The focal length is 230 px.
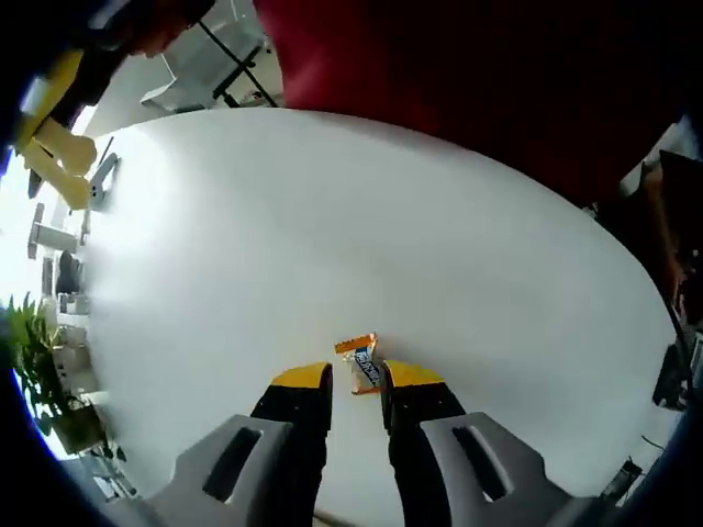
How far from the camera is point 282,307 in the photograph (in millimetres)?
152

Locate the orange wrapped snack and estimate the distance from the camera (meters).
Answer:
[363,363], 0.117 meters

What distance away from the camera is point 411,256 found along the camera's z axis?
14.5 centimetres

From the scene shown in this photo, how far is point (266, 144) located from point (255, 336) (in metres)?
0.163

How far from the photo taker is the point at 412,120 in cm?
15.3

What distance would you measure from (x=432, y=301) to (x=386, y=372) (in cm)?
5.8

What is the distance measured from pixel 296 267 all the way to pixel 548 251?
0.612 ft

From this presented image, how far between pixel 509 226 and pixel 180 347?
29.8 centimetres

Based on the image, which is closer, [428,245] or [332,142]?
[428,245]

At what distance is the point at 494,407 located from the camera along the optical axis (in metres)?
0.118

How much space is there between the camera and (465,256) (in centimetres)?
13.9

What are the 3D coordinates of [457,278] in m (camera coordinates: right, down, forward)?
(0.063, 0.011, 0.138)

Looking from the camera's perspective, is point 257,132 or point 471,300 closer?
point 471,300

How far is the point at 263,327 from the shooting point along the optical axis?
152mm

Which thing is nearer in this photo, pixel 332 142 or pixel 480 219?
pixel 480 219

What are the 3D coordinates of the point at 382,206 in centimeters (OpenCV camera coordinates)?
(1.6, -3.6, 15.2)

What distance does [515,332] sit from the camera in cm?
12.6

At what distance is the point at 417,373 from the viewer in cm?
9.3
